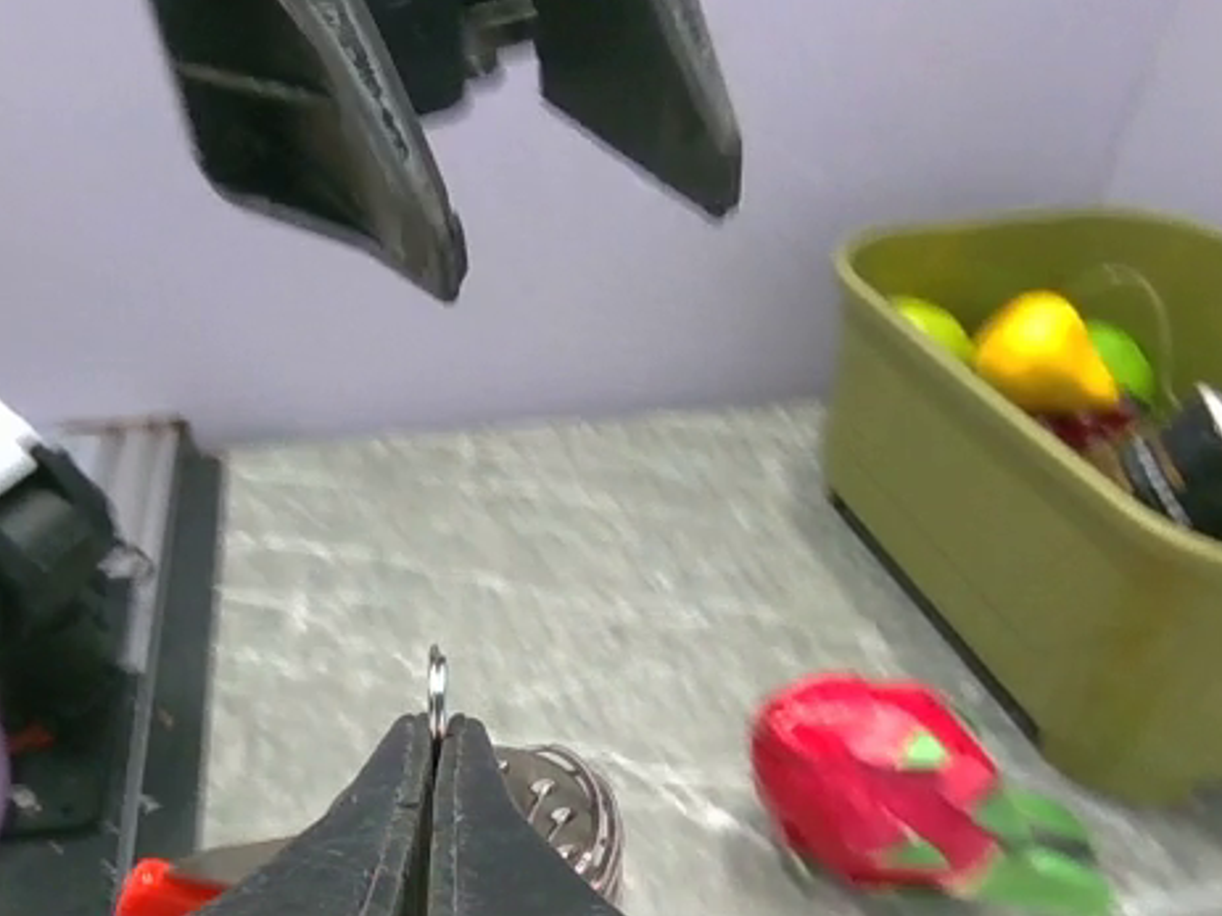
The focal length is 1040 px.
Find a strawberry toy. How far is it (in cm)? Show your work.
Location: (885, 793)
Edges: (923, 888), (948, 705)
Span in pixels = sqrt((948 - 923)**2 + (888 - 705)**2) = 185 px
True span ~ 8.2 cm
Depth = focal length * true span / span in pixels = 1040 * 8.2 / 185 = 46.1 cm
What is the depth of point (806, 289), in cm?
81.6
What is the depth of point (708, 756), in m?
0.56
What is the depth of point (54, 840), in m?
0.52
